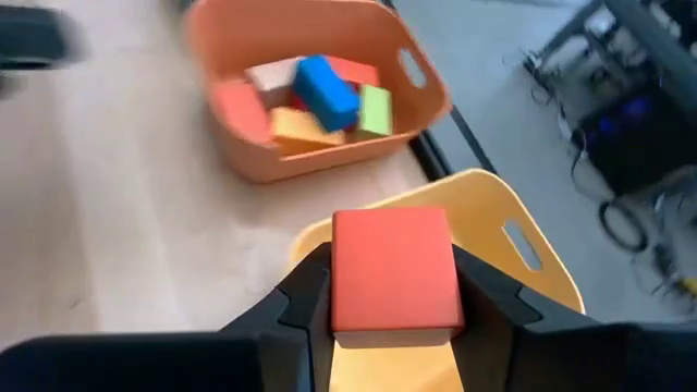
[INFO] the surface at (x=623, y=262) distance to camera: 1.695 m
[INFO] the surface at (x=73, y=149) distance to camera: 0.258 m
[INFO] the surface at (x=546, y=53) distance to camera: 2.306 m
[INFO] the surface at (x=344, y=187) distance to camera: 0.330 m
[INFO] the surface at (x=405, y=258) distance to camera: 0.086 m
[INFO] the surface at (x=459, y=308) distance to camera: 0.080 m
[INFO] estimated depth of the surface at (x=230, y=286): 0.255 m
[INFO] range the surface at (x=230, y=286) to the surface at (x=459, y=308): 0.211 m
